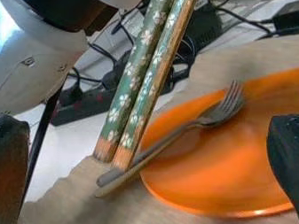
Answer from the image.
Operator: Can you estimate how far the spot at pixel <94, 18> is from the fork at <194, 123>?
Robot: 25.8 cm
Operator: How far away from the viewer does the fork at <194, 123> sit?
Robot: 39.5 cm
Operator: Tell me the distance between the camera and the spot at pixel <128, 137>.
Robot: 10.8 cm
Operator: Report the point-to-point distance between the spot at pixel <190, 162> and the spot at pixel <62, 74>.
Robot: 20.3 cm
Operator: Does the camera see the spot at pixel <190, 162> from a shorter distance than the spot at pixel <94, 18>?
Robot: No
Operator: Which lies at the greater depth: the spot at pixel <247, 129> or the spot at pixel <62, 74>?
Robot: The spot at pixel <247, 129>
